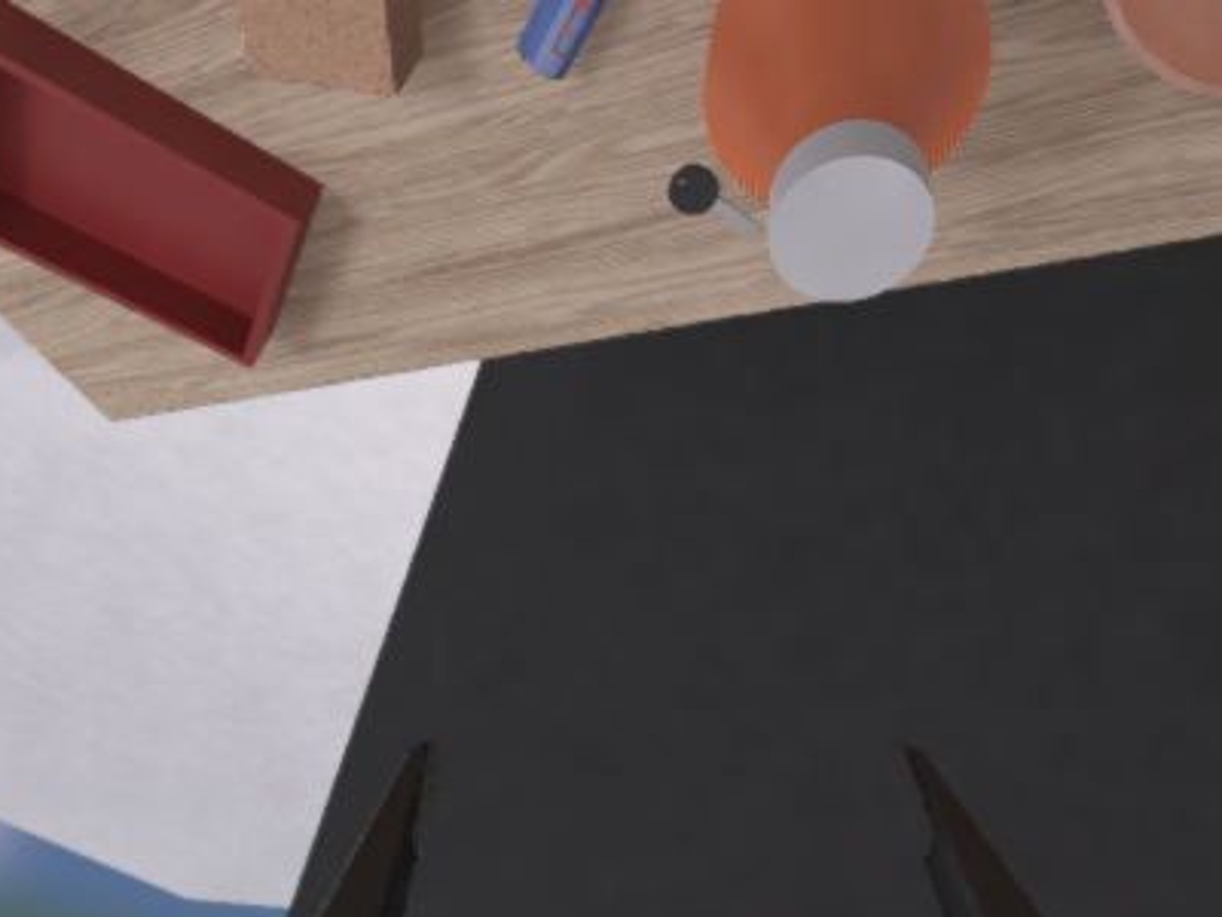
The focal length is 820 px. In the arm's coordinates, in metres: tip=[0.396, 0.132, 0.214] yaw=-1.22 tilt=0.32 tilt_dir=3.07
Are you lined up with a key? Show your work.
Key: at (707, 197)
Spot straight below the gripper: (741, 21)
Error right in the picture ≈ -0.005 m
Error up in the picture ≈ -0.066 m
Picture right, in the arm's axes = (cos(yaw), sin(yaw)) = (cos(-1.22), sin(-1.22)) = (0.344, -0.939)
Picture up, in the arm's axes = (-sin(yaw), cos(yaw)) = (0.939, 0.344)
Move = error right * picture right + error up * picture up = -0.005 * (0.344, -0.939) + (-0.066) * (0.939, 0.344) = (-0.064, -0.018) m
Goal = tip + move = (0.396, 0.132) + (-0.064, -0.018) = (0.332, 0.114) m
Length of the move = sqrt((-0.064)^2 + (-0.018)^2) = 0.066 m
Lined up (within 0.02 m)? 0.066 >= 0.02, so no
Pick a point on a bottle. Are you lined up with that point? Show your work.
Bottle: at (844, 102)
Spot straight below the gripper: (741, 21)
Error right in the picture ≈ 0.021 m
Error up in the picture ≈ 0.051 m (measured parallel to the ground, though from here the point appears below the landing spot)
Picture right, in the arm's axes = (cos(yaw), sin(yaw)) = (cos(-1.22), sin(-1.22)) = (0.344, -0.939)
Picture up, in the arm's axes = (-sin(yaw), cos(yaw)) = (0.939, 0.344)
Move = error right * picture right + error up * picture up = 0.021 * (0.344, -0.939) + 0.051 * (0.939, 0.344) = (0.055, -0.002) m
Goal = tip + move = (0.396, 0.132) + (0.055, -0.002) = (0.451, 0.130) m
Length of the move = sqrt(0.055^2 + (-0.002)^2) = 0.055 m
Lined up (within 0.02 m)? 0.055 >= 0.02, so no
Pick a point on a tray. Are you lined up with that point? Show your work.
Tray: at (111, 184)
Spot straight below the gripper: (741, 21)
Error right in the picture ≈ -0.287 m
Error up in the picture ≈ -0.082 m
Picture right, in the arm's axes = (cos(yaw), sin(yaw)) = (cos(-1.22), sin(-1.22)) = (0.344, -0.939)
Picture up, in the arm's axes = (-sin(yaw), cos(yaw)) = (0.939, 0.344)
Move = error right * picture right + error up * picture up = -0.287 * (0.344, -0.939) + (-0.082) * (0.939, 0.344) = (-0.176, 0.241) m
Goal = tip + move = (0.396, 0.132) + (-0.176, 0.241) = (0.220, 0.373) m
Length of the move = sqrt((-0.176)^2 + 0.241^2) = 0.298 m
Lined up (within 0.02 m)? 0.298 >= 0.02, so no
